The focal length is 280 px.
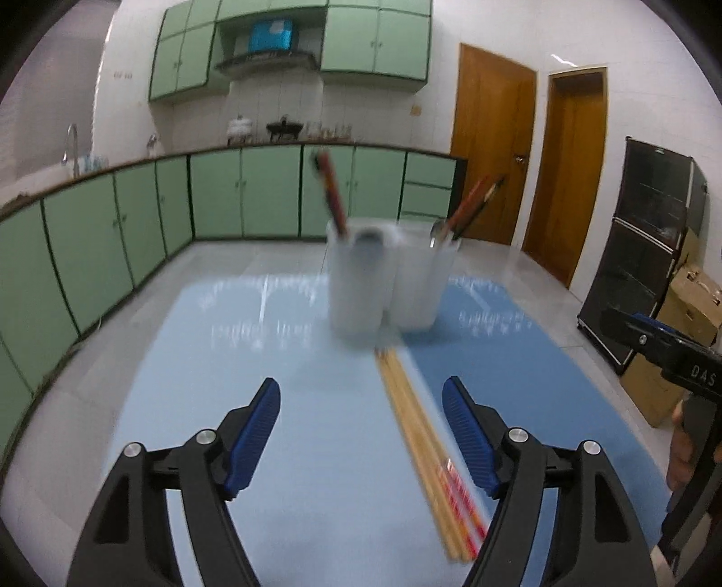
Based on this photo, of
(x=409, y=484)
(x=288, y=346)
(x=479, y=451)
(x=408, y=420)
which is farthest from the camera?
(x=288, y=346)

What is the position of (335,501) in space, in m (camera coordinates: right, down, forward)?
(-0.019, 0.142, 0.166)

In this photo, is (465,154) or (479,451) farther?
(465,154)

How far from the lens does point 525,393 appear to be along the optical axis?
0.269 m

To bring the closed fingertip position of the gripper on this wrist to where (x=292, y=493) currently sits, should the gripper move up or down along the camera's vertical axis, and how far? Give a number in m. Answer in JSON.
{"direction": "down", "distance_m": 0.104}

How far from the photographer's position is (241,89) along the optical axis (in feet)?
5.755

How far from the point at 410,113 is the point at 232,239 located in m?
1.892

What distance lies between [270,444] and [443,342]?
24.0 centimetres

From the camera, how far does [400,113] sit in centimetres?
198.1

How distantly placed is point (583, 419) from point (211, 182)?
2.351 m

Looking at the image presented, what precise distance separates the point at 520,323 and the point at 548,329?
1.237 metres

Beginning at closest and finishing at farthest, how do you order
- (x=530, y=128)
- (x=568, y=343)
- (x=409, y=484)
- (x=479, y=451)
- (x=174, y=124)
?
(x=479, y=451) → (x=409, y=484) → (x=568, y=343) → (x=174, y=124) → (x=530, y=128)

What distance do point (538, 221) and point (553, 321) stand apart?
1.515 meters

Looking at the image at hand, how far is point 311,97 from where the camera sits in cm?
187.7

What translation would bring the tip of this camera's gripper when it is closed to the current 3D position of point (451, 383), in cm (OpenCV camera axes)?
(3.8, -0.3, -2.2)

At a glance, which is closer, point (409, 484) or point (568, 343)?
point (409, 484)

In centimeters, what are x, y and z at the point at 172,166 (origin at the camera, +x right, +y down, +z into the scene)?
(-135.6, -100.8, 145.4)

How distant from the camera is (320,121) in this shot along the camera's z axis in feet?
6.570

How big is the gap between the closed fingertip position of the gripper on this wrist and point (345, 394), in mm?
138

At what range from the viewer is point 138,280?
1.262m

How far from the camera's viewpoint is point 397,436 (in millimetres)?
222

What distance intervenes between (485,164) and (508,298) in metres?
2.407

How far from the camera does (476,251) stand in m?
2.320

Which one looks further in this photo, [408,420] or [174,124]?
[174,124]

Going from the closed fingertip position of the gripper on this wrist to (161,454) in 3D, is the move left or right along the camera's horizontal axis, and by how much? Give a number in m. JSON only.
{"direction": "left", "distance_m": 0.064}

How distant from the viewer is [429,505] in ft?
0.543

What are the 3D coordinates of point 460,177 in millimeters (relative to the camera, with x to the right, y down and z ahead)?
(737, -966, 1812)
